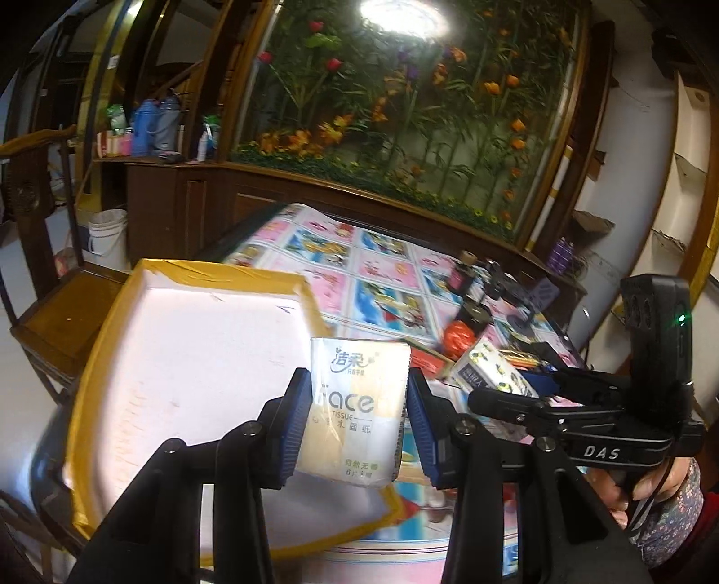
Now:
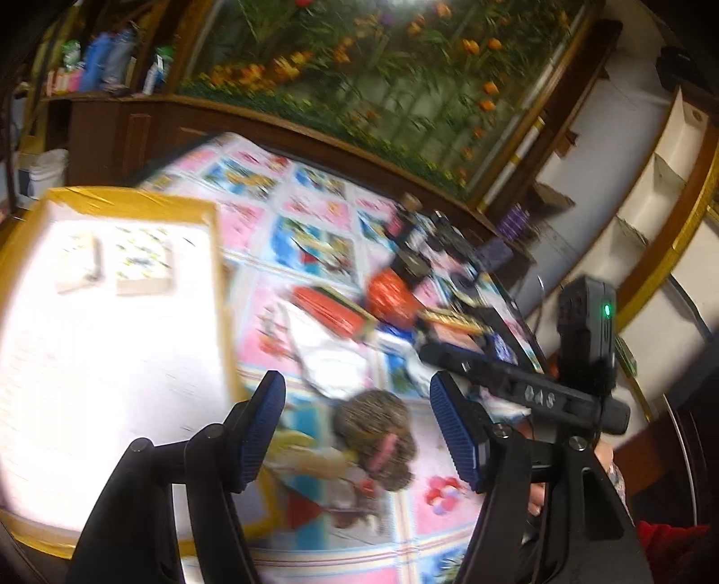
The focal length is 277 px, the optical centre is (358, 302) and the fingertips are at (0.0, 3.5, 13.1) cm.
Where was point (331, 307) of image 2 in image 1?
[416, 355]
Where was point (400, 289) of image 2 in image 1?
[468, 336]
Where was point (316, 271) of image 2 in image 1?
[398, 327]
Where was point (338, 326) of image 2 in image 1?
[424, 369]
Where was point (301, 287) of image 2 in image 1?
[388, 340]
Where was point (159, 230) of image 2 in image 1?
[256, 299]
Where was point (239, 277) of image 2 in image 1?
[338, 334]
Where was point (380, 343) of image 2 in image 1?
[458, 381]
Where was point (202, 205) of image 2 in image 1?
[293, 278]
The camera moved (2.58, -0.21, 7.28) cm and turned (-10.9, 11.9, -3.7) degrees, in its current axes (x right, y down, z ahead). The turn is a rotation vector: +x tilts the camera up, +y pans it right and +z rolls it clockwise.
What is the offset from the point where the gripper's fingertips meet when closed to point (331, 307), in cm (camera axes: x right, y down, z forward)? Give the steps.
In image 1: (416, 355)
Lens distortion: too large to triangulate
Depth by eye ≈ 26.2 cm
Right of the camera = (x − centre x) × depth ÷ focal length = (331 − 358) × 26.2 ÷ 277 = -2.6 cm
Down from the camera = (y − centre y) × depth ÷ focal length = (307 − 302) × 26.2 ÷ 277 = 0.5 cm
From the fingertips = (right, down, depth) − fingertips = (-2.6, 0.5, 26.2) − (0.0, 3.5, 13.1) = (-2.6, -3.0, 13.1) cm
Between the fingers? no
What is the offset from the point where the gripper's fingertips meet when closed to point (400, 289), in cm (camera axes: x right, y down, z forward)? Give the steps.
In image 1: (468, 336)
Lens distortion: small
Corrected for the turn = (468, 336) rotated by (10.9, -11.9, 3.7) degrees = (404, 287)
Disparity in x = 404 − 400 = 4 px, too small to triangulate
Depth by eye ≈ 29.5 cm
Right of the camera = (x − centre x) × depth ÷ focal length = (400 − 358) × 29.5 ÷ 277 = 4.5 cm
Down from the camera = (y − centre y) × depth ÷ focal length = (289 − 302) × 29.5 ÷ 277 = -1.4 cm
From the fingertips = (right, down, depth) − fingertips = (4.5, -1.4, 29.5) − (0.0, 3.5, 13.1) = (4.5, -4.9, 16.4) cm
Between the fingers? no
